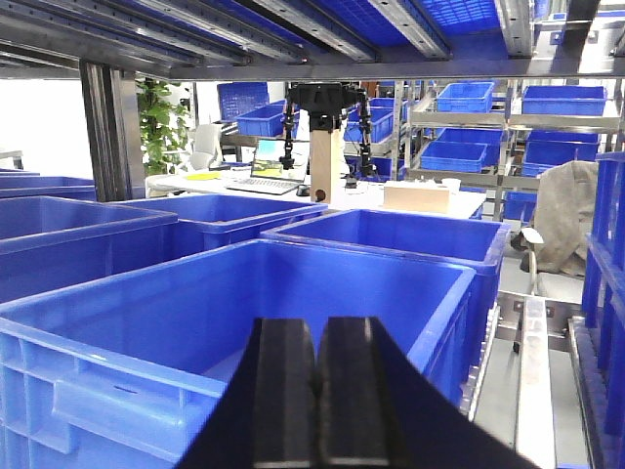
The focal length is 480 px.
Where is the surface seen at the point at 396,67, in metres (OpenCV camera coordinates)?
(0.161, -0.286, 0.909)

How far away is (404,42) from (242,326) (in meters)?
0.58

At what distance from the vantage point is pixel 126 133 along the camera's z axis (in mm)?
1071

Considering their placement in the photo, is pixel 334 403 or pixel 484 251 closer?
pixel 334 403

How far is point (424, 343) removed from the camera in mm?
359

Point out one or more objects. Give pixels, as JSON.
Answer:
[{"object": "green plant", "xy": [161, 128]}, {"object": "laptop", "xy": [269, 166]}]

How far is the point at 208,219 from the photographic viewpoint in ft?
3.95

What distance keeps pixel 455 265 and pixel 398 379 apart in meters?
0.53

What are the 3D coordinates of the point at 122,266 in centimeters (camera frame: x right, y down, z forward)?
(-27.2, 6.8, 69.4)

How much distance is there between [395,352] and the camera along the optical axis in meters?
0.10

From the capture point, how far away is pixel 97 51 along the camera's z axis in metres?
0.95

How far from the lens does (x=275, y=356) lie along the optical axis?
3.91 inches

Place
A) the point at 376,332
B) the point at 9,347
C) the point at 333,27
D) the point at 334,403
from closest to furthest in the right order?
1. the point at 334,403
2. the point at 376,332
3. the point at 9,347
4. the point at 333,27

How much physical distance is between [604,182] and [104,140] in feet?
3.33

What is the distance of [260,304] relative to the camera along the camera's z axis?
2.289 ft

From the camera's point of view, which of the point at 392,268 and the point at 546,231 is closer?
the point at 392,268

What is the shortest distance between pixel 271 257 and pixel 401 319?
0.662 ft

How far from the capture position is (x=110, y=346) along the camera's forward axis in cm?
43.4
